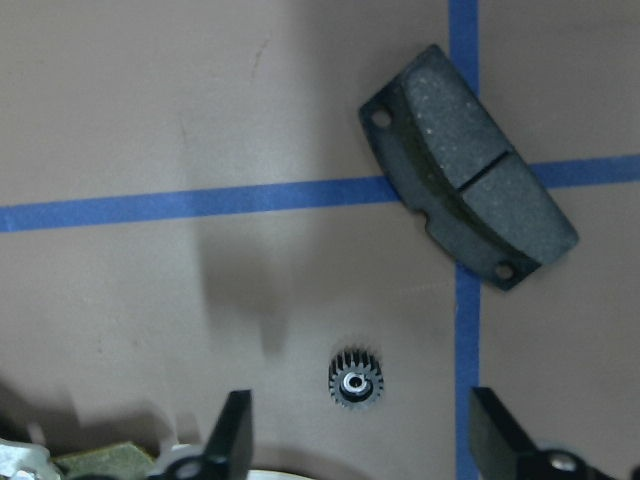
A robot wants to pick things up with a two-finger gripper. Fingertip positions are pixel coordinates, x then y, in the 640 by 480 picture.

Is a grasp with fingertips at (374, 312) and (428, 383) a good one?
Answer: No

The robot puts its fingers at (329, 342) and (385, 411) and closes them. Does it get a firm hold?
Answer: Yes

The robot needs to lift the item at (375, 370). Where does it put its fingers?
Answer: [[301, 384], [408, 369]]

